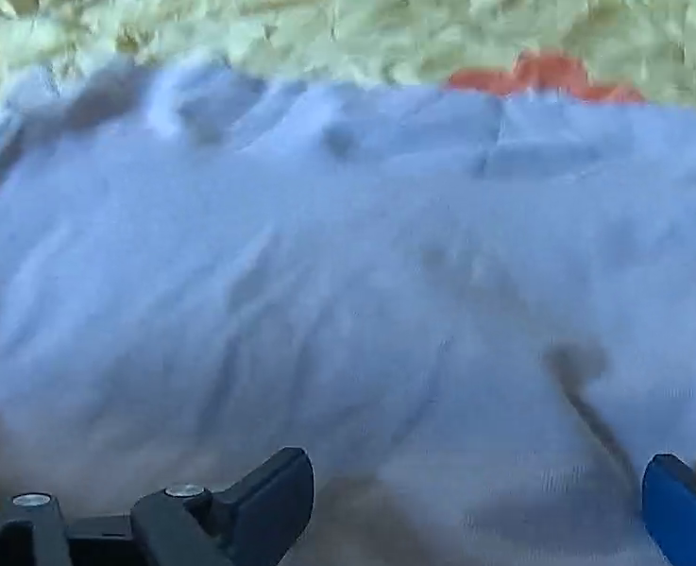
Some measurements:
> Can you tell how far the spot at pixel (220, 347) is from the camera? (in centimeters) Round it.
about 20 cm
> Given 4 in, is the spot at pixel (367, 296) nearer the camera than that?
no
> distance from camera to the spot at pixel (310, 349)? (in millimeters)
about 200 mm
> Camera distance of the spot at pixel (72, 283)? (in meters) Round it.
about 0.23 m
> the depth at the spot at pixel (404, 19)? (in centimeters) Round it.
about 42 cm
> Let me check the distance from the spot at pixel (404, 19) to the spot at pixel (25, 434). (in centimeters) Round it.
about 34 cm
